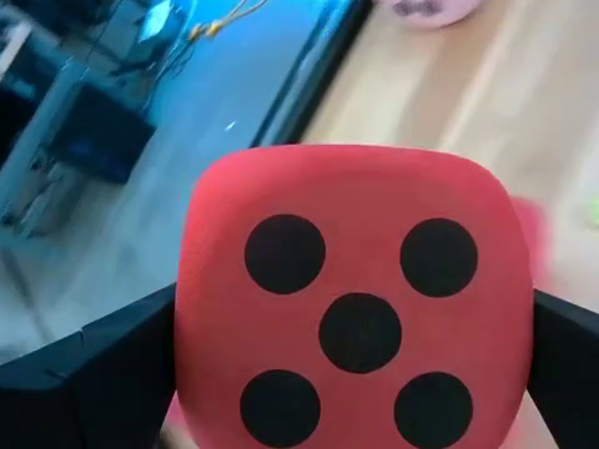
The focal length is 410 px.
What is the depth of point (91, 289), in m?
2.187
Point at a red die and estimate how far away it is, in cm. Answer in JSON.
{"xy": [353, 312], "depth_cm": 8.5}
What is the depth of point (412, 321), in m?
0.085
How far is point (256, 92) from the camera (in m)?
2.011
